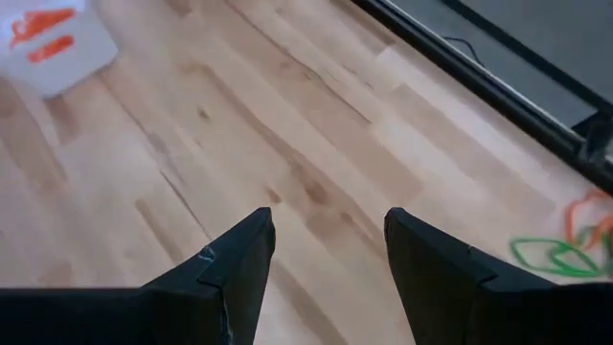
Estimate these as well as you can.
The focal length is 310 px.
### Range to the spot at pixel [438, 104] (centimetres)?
Its depth is about 39.0 centimetres.

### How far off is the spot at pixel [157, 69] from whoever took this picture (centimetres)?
That's 42.8 centimetres.

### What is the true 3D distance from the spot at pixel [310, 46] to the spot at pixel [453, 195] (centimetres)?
Approximately 26.9 centimetres.

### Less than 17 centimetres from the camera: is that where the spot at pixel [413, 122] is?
No

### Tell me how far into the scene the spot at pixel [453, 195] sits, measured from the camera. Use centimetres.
It's roughly 34.7 centimetres from the lens.

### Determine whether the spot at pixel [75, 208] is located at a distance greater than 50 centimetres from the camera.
No

